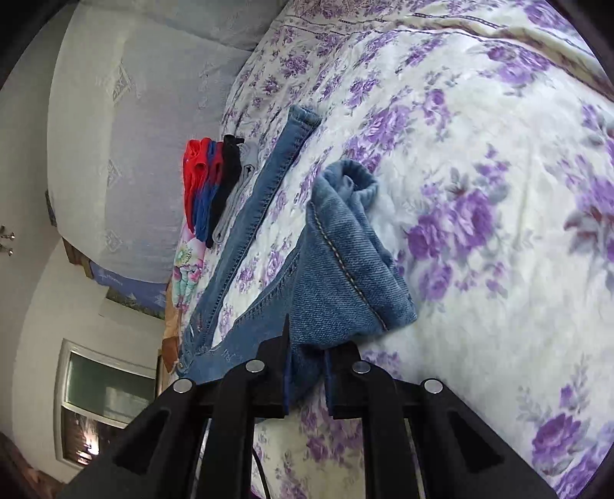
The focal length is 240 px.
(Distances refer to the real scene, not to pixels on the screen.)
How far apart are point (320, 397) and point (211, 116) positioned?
2.899 feet

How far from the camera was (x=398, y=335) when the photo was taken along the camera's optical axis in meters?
0.086

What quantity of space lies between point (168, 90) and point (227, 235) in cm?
60.7

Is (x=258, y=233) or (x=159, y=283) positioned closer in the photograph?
(x=258, y=233)

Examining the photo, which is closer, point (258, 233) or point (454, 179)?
point (454, 179)

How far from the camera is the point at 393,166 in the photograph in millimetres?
114

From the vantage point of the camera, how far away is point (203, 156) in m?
0.467

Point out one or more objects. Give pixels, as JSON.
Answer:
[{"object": "window", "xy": [108, 388]}]

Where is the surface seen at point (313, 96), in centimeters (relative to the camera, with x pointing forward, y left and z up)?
(30.1, -0.7, 25.6)

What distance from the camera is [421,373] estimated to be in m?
0.071

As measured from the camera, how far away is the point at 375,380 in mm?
66

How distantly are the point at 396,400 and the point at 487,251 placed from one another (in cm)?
5.5

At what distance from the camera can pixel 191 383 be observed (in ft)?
0.206

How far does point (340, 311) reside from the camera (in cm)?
8.6

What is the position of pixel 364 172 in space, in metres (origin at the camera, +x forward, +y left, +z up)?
(0.119, -0.030, 0.048)

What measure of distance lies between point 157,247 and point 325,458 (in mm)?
1389

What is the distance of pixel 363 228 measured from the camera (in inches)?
3.79

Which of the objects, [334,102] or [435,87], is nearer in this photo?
[435,87]
